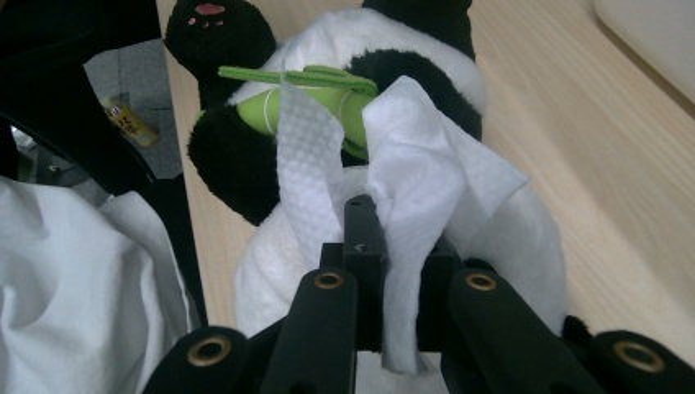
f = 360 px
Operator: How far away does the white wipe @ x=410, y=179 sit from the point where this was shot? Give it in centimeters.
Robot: 9.2 centimeters.
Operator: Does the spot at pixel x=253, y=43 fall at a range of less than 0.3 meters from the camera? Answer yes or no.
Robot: Yes.
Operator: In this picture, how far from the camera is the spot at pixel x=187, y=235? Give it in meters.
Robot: 0.342 meters.
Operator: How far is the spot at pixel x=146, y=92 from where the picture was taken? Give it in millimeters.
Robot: 1327 millimeters.
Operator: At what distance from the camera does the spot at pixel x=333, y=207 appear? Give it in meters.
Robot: 0.102 meters.
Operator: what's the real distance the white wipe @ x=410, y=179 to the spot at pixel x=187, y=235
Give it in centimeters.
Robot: 30.5 centimeters.
